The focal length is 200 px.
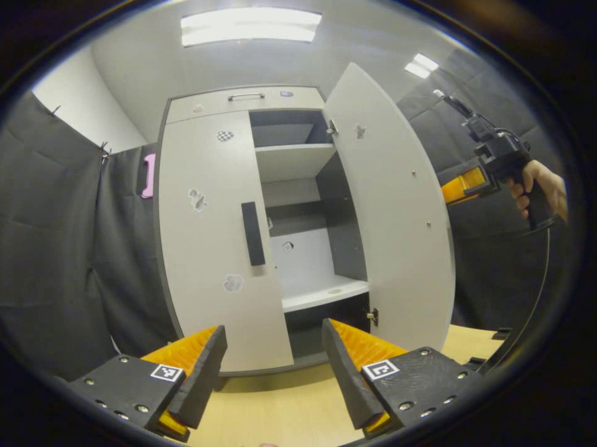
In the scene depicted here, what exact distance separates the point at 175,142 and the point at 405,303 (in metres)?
0.738

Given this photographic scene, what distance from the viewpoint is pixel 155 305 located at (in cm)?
77.3

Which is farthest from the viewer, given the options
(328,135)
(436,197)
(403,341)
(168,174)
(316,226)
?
(316,226)

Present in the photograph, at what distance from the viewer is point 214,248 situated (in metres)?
0.418

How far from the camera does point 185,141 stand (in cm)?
45.0

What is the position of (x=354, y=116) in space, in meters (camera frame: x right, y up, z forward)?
(0.148, 0.299, 0.415)

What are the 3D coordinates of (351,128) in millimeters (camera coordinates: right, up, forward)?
(144, 272, 444)

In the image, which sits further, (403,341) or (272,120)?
(272,120)

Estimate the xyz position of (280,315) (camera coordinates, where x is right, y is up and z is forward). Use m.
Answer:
(-0.037, -0.250, 0.427)

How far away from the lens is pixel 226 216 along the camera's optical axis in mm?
437

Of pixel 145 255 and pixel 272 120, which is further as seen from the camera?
pixel 145 255

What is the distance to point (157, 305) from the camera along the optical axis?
779mm

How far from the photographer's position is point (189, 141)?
45.2cm

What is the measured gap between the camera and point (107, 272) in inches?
26.21

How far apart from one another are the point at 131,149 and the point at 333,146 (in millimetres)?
1275

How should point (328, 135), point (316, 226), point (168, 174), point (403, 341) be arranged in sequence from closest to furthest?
point (403, 341), point (168, 174), point (328, 135), point (316, 226)

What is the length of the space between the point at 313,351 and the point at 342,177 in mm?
612

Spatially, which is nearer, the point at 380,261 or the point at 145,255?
the point at 380,261

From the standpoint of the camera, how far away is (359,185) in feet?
1.574

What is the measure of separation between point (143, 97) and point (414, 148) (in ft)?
8.563

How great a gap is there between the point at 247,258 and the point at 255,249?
5.1 centimetres

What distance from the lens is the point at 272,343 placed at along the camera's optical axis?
414 mm

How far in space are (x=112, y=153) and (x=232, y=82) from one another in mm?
1554
